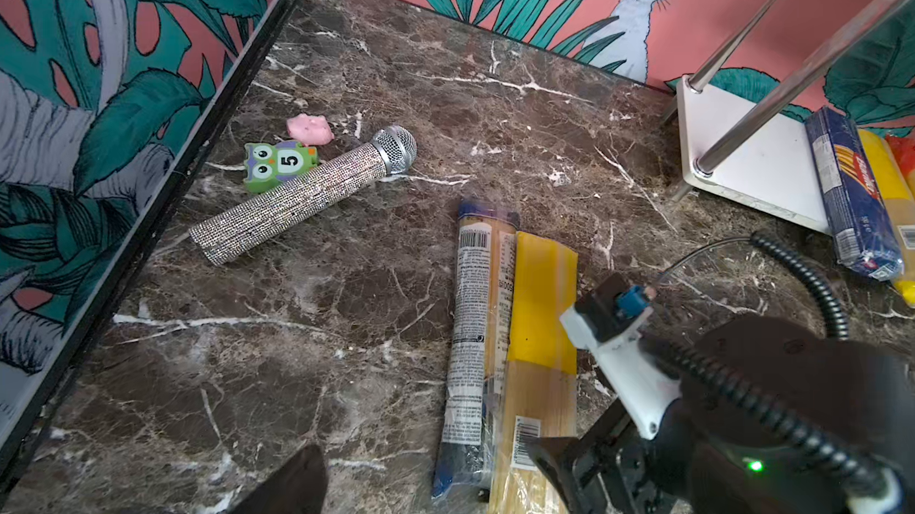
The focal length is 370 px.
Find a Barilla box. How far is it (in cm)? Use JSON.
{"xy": [858, 218], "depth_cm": 50.1}
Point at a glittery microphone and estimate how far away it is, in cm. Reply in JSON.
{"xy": [237, 230], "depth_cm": 34.0}
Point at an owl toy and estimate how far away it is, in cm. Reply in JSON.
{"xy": [278, 163], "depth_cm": 39.7}
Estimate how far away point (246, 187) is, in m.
0.386
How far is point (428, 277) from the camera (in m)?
0.408
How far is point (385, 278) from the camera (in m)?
0.395
